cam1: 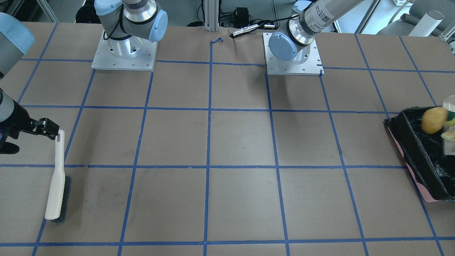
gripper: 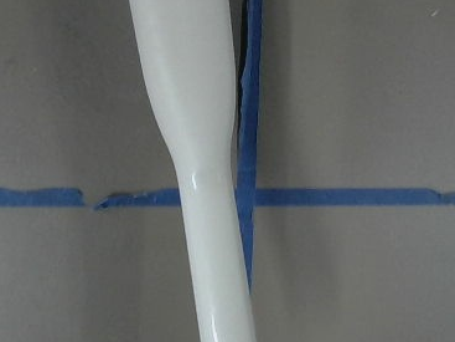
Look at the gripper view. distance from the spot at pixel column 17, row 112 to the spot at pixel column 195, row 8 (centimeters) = 10.7
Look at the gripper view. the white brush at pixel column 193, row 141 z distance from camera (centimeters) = 23.6
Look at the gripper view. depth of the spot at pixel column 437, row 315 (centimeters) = 32.8
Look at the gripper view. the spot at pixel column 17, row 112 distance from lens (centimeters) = 27.8
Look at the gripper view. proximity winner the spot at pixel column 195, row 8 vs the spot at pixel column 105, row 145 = spot at pixel column 195, row 8
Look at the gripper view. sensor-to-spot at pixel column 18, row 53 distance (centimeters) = 27.3
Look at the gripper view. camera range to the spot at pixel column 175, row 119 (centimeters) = 23.5
